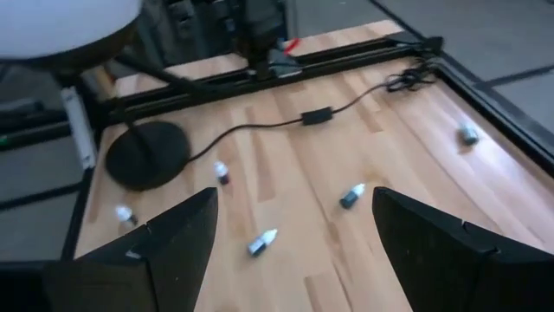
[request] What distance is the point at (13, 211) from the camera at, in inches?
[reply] Approx. 19.0 in
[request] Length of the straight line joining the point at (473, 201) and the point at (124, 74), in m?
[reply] Approx. 0.810 m
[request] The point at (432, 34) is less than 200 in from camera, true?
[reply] Yes
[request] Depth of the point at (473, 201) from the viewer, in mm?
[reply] Approx. 412 mm
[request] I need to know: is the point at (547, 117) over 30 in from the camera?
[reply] Yes
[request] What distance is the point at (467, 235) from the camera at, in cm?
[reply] Approx. 7.0 cm
